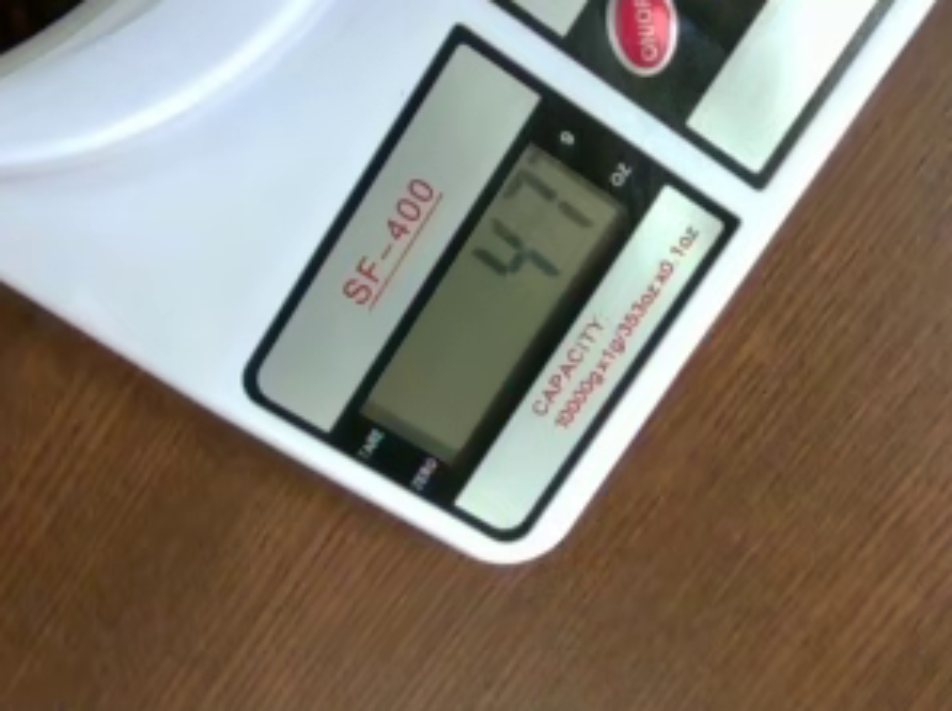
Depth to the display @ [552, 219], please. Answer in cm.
16.9
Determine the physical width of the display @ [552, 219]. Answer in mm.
19
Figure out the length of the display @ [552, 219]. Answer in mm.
51
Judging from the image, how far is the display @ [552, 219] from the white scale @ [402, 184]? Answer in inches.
1.0
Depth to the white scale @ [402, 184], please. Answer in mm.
165
